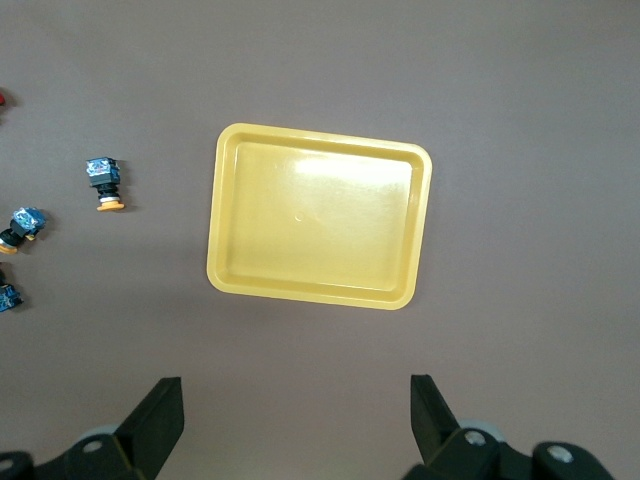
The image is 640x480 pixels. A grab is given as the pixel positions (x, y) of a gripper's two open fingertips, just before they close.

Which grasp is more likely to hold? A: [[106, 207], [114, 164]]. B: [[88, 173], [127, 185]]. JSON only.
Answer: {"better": "B", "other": "too_narrow"}

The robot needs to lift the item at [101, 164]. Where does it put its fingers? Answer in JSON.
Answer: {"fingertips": [[87, 183], [131, 180]]}

